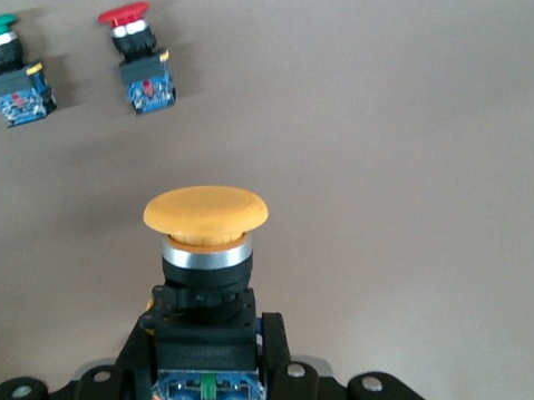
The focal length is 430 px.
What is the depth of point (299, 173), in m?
0.395
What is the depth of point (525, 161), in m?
0.403
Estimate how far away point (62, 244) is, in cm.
41.1
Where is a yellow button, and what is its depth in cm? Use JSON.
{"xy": [206, 216], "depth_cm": 13.2}
